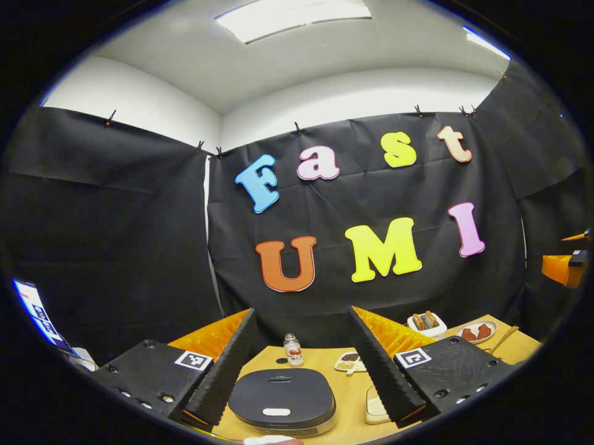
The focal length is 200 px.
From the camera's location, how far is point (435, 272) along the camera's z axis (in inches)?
26.60

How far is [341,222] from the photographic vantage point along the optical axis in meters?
0.885

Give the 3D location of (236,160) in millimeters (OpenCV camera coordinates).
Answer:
(-381, -443, 1147)

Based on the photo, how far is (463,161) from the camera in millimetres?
721

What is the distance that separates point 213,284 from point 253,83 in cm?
218.0

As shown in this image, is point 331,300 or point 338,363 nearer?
point 338,363

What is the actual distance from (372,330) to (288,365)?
2.366ft

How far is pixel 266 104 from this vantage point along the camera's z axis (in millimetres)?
1639

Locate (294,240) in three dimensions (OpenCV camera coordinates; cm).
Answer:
(-1.3, 9.8, 92.6)

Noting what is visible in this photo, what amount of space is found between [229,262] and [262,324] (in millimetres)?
404

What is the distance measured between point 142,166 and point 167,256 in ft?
1.722

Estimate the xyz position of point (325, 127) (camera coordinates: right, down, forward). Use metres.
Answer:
(0.162, -0.647, 1.042)

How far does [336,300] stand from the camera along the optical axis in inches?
31.07

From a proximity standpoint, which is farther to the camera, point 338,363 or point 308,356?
point 308,356

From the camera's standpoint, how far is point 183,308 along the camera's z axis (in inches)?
31.16

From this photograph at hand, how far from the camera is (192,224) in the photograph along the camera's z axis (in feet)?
3.186

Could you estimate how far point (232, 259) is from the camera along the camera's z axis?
0.993m

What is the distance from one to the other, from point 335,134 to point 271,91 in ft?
4.578

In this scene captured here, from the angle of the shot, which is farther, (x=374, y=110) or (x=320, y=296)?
(x=374, y=110)

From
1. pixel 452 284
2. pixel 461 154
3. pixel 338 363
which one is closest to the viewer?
pixel 338 363

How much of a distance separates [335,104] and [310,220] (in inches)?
46.40

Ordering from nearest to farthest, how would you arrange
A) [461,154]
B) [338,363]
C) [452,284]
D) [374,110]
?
[338,363]
[452,284]
[461,154]
[374,110]

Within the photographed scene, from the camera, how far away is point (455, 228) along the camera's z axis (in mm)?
680
